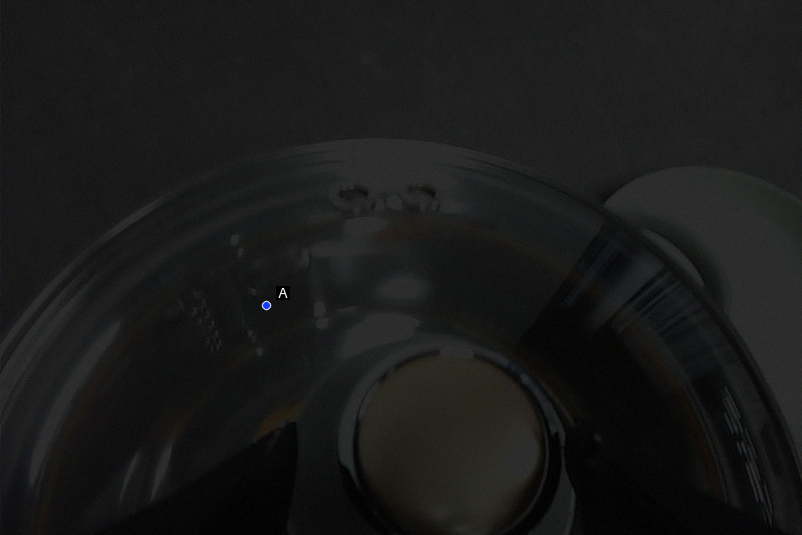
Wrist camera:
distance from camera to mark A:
227 millimeters
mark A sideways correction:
left by 63 millimeters
